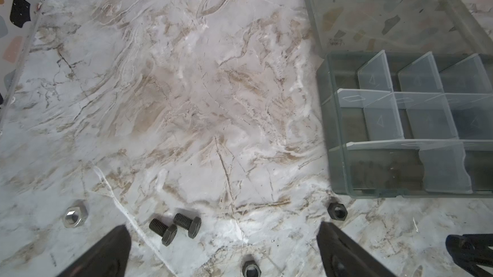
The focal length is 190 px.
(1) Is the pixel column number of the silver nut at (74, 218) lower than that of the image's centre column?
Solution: yes
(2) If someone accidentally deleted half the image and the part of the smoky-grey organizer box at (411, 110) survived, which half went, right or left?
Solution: left
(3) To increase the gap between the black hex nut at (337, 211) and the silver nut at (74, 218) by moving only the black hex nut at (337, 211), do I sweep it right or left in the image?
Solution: right
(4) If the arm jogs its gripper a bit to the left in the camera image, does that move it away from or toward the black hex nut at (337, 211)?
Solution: away from
